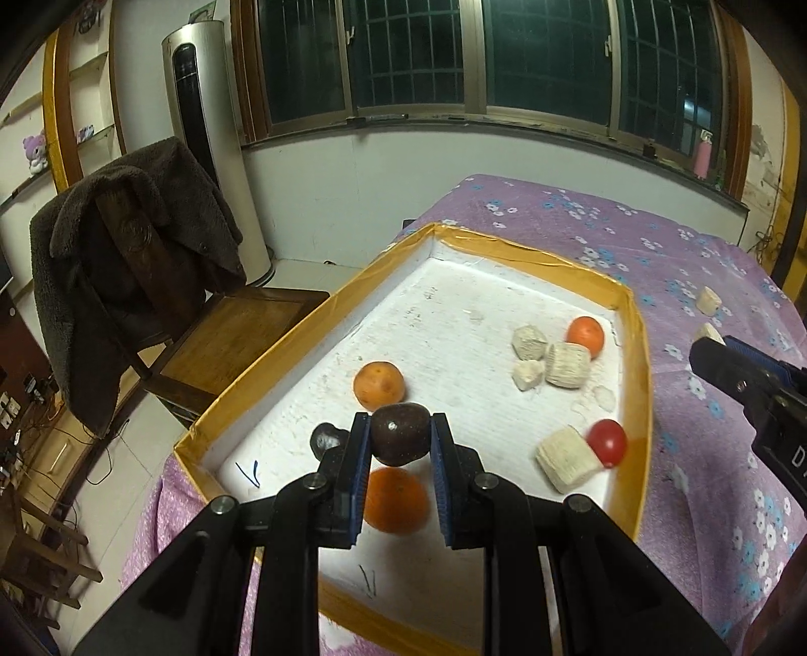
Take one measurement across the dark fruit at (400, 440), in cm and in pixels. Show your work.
True size ≈ 2.4 cm
Edges: (400, 402), (400, 466)
Size in the image = 466 − 402 = 64 px
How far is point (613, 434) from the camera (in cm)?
14.5
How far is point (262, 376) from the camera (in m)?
0.173
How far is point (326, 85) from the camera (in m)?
1.167
